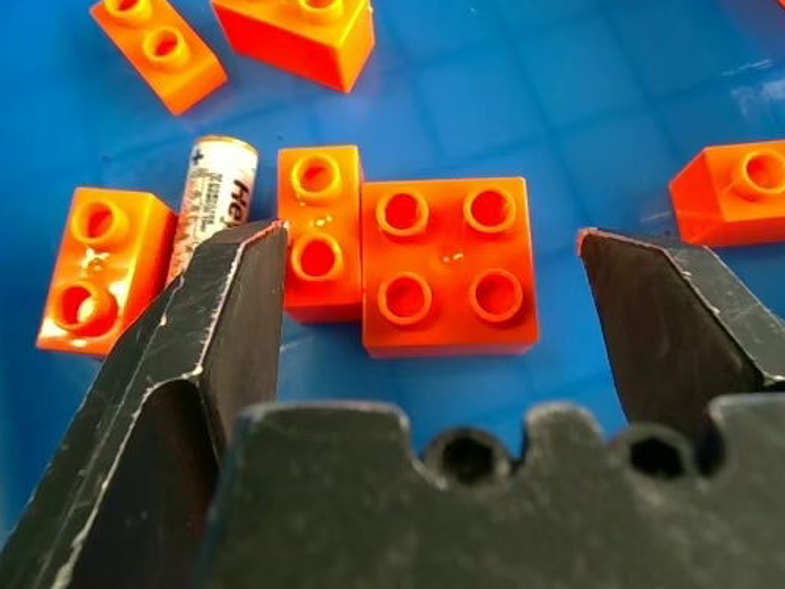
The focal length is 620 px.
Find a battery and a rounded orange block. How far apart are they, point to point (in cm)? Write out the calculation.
Battery: at (223, 160), depth ≈ 12.4 cm
Rounded orange block: at (109, 274), depth ≈ 11.1 cm
Difference in the image plane ≈ 2.8 cm
Depth difference = 12.4 - 11.1 = 1.3 cm
Straight-line distance = √(difference in the image plane² + depth difference²) = √(2.8² + 1.3²) = 3.1 cm
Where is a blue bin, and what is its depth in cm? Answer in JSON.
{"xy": [576, 33], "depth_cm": 14.5}
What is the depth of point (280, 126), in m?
0.141
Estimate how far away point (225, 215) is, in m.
0.121
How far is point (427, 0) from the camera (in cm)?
14.8
